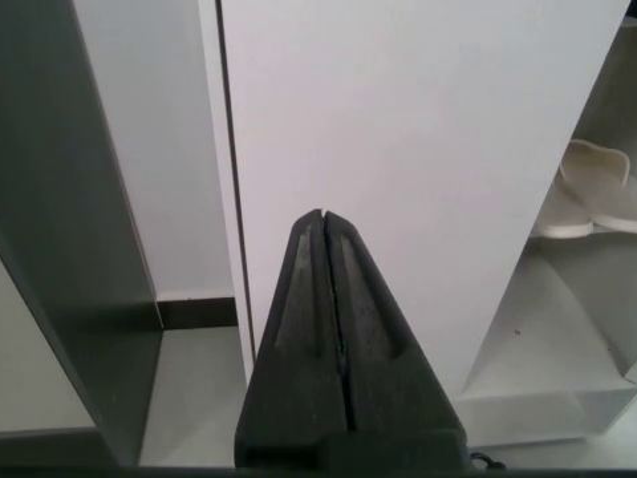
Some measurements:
depth from camera for point (73, 332)
(in m) 0.452
depth from camera for point (33, 283)
(in m) 0.381
depth from camera for the white slippers at pixel (601, 193)
(in m) 0.534
depth from camera for point (60, 179)
(in m) 0.440
depth from camera for point (57, 365)
(in m) 0.440
depth from camera for point (612, 314)
(in m) 0.635
